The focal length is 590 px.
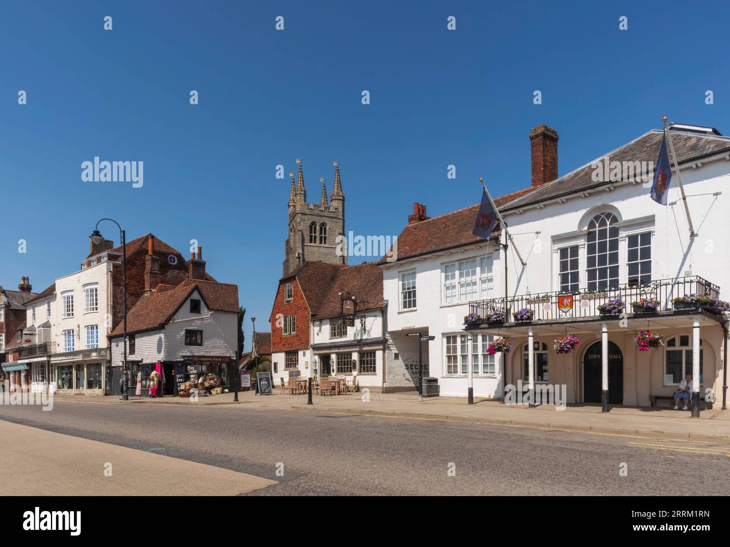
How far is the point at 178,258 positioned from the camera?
50.0 meters

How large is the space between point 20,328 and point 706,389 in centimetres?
6343

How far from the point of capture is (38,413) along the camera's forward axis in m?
22.9

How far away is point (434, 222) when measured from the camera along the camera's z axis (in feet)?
106

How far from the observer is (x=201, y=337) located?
41372 mm

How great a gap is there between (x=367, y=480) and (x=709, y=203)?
16.2 meters

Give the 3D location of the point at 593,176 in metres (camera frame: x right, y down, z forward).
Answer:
(8.71, -3.70, 22.40)

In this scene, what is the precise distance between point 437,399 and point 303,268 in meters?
18.1

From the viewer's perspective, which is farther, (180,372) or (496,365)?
(180,372)

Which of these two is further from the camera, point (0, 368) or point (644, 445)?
point (0, 368)

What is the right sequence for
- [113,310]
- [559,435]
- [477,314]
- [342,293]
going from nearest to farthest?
1. [559,435]
2. [477,314]
3. [342,293]
4. [113,310]

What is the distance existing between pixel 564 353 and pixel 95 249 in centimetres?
4546

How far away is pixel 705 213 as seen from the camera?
19098 millimetres

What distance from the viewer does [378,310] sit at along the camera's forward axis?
33061 millimetres

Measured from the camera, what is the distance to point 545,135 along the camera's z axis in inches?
1095

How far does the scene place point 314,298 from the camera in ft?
130

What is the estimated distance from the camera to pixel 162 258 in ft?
159

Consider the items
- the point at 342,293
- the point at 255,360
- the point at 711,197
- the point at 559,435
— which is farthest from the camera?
the point at 255,360

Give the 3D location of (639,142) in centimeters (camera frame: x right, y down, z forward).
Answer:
(1057, -504, 2265)

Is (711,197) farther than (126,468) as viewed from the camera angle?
Yes

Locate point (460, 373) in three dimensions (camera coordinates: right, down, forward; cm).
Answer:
(455, 478, 2813)

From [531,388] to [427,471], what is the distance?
1358cm

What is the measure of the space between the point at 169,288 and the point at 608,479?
135ft
